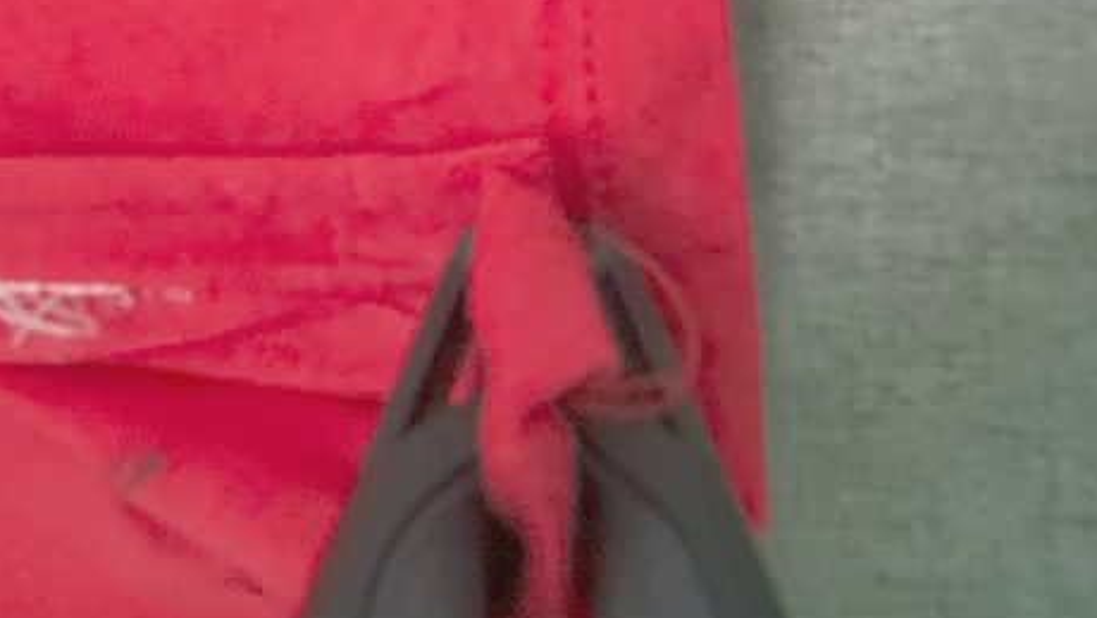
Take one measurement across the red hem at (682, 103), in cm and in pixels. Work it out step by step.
Real span: about 1.4 cm
Endpoints: (590, 109), (740, 100)
Span in the image = sqrt((740 - 590)^2 + (109 - 100)^2) = 150 px
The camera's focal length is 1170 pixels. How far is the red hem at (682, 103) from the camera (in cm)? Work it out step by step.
Depth = focal length * real span / span in the image = 1170 * 1.4 / 150 = 10.9 cm
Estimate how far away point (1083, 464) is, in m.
0.106
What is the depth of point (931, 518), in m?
0.110
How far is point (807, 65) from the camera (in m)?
0.110
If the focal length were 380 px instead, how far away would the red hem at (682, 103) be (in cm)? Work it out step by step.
Depth = focal length * real span / span in the image = 380 * 1.4 / 150 = 3.5 cm
